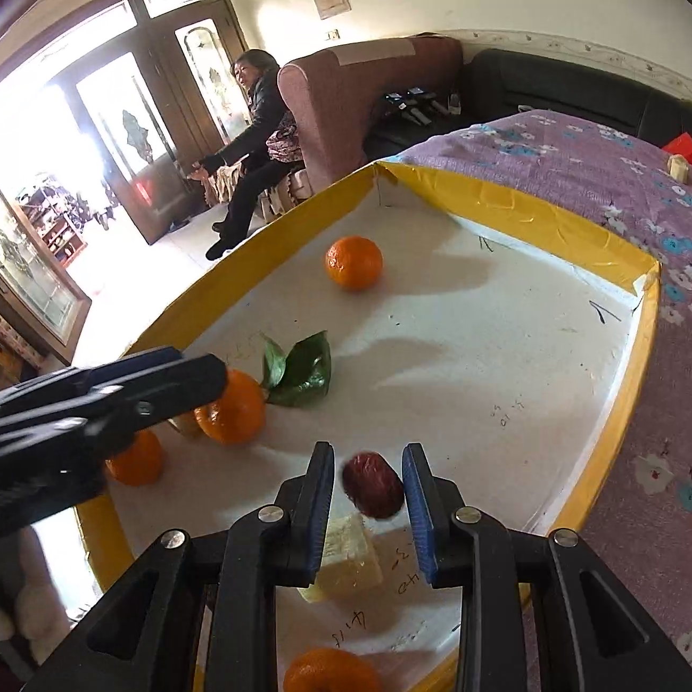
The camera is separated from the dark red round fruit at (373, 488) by 10.1 cm.
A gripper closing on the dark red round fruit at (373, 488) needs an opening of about 1.8 cm.
